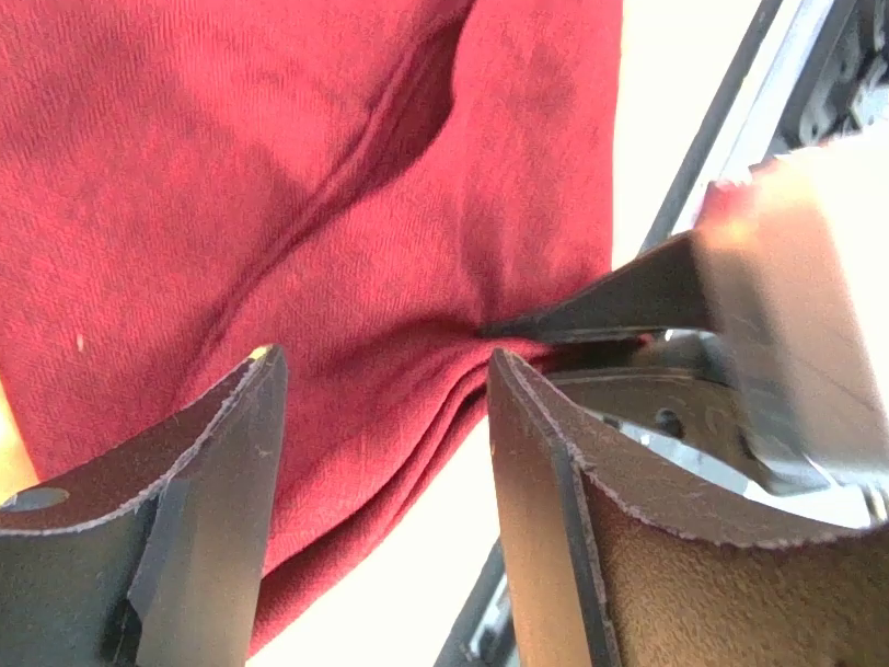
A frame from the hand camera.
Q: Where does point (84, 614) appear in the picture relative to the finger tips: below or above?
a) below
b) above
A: a
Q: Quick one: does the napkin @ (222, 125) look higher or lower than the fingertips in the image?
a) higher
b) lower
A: a
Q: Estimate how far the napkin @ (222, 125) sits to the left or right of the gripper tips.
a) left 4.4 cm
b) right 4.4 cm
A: a
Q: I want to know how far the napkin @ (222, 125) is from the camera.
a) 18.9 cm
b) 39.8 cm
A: a
